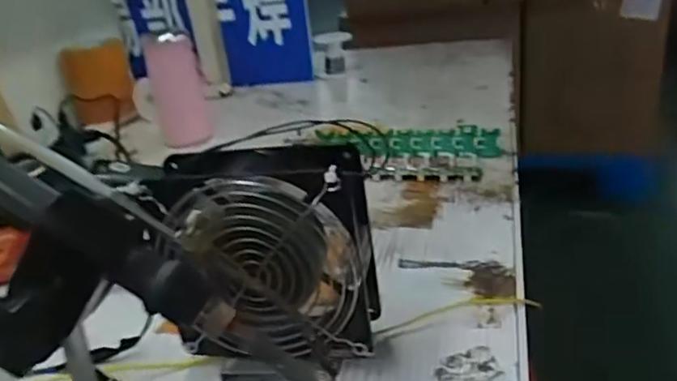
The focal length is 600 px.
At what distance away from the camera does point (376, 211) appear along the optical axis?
1.694 feet

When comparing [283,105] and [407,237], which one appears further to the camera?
[283,105]

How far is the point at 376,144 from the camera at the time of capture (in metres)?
0.634

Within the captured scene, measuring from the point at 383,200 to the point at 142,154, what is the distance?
1.145 ft

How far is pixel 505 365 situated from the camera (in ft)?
1.113

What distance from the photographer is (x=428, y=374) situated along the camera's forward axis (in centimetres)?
33.9

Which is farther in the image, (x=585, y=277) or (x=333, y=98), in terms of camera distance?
(x=585, y=277)

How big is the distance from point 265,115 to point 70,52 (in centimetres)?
26.8

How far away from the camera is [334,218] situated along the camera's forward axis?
0.305 m

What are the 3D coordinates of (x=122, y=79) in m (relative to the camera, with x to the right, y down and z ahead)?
(-0.309, -0.159, 0.853)

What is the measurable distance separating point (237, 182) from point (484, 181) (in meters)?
0.309

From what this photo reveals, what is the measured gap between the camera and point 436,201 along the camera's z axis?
1.719 feet

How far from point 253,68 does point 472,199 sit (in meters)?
0.514

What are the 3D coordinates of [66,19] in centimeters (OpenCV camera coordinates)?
(-37.4, -23.4, 81.9)

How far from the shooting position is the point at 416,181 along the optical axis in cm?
56.1

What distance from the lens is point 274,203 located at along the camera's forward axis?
30.3 cm

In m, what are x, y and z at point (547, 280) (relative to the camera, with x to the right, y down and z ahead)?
(0.583, 0.251, 1.659)

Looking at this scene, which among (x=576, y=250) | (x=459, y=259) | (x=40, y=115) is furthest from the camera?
(x=576, y=250)

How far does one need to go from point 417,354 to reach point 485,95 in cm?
53.2

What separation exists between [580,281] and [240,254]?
156.3 centimetres

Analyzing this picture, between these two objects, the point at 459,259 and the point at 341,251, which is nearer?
the point at 341,251

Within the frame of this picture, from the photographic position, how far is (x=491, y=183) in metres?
0.547

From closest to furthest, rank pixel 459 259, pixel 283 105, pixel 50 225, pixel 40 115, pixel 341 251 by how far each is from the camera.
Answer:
pixel 50 225, pixel 341 251, pixel 459 259, pixel 40 115, pixel 283 105
